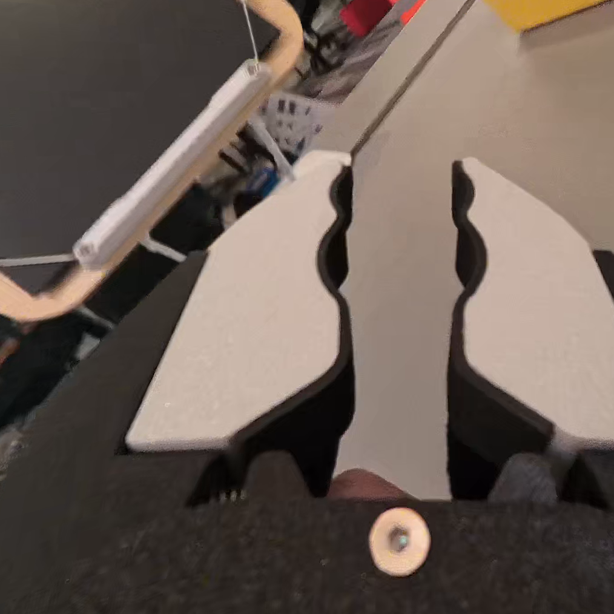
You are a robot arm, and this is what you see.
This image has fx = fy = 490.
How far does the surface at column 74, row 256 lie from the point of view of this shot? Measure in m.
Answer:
Approximately 0.412 metres.
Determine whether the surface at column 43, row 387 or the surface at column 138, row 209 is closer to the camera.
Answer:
Closer: the surface at column 138, row 209
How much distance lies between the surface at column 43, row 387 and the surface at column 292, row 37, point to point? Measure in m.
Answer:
Just about 2.807 metres.
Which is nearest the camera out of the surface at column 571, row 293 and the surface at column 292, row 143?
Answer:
Closer: the surface at column 571, row 293
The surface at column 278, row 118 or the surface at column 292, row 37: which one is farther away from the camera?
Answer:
That would be the surface at column 278, row 118.
